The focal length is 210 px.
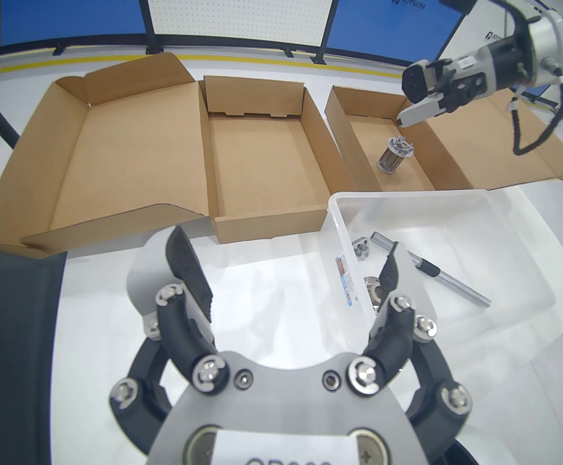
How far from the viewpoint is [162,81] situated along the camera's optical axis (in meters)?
0.370

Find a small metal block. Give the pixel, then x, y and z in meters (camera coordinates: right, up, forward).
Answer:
(360, 248), at (0.135, -0.022, 0.339)

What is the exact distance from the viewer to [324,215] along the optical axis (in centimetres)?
30.5

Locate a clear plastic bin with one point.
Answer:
(408, 194)

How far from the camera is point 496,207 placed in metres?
0.314

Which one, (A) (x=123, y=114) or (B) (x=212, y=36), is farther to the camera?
(B) (x=212, y=36)

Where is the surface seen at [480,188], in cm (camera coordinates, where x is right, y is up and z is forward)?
(38.3, 8.7, 37.3)

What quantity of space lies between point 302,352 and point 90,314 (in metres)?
0.265

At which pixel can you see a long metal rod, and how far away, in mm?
[433,270], 335 mm

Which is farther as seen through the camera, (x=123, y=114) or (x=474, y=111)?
(x=474, y=111)

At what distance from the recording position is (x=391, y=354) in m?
0.065

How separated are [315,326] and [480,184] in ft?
1.357

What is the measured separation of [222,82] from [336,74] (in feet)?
5.595

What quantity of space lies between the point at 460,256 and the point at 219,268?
0.428 metres

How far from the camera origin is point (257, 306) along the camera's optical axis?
276 millimetres

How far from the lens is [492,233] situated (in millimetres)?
317

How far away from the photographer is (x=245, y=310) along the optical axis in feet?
0.892

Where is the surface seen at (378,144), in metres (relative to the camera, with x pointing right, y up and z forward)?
(0.240, 0.212, 0.490)

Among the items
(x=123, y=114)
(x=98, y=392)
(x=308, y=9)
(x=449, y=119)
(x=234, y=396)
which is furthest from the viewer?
(x=308, y=9)

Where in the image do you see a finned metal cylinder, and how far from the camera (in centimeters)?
[393,153], 39.4 centimeters

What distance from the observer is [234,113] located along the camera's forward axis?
43.7 centimetres
